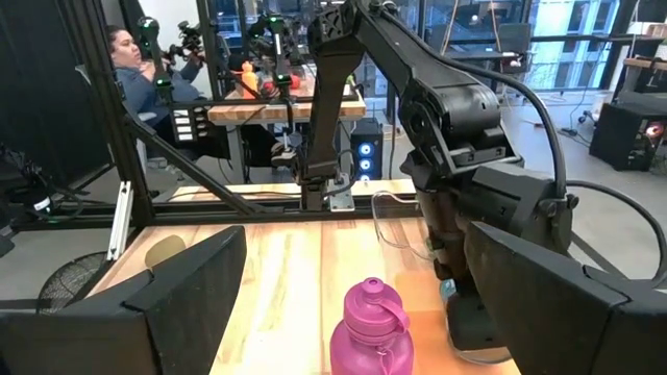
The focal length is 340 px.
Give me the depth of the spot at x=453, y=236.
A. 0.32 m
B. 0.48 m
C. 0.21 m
A.
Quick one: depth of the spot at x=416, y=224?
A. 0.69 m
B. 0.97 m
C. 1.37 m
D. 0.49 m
A.
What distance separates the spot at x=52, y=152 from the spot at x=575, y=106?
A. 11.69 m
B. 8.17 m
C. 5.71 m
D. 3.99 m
C.
